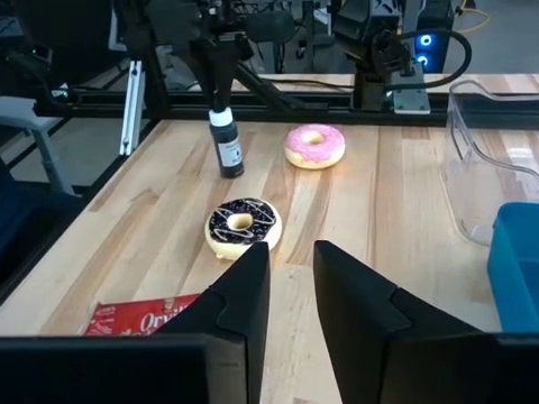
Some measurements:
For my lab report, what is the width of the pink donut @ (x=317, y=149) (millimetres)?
79mm
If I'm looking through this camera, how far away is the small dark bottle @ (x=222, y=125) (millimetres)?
449mm
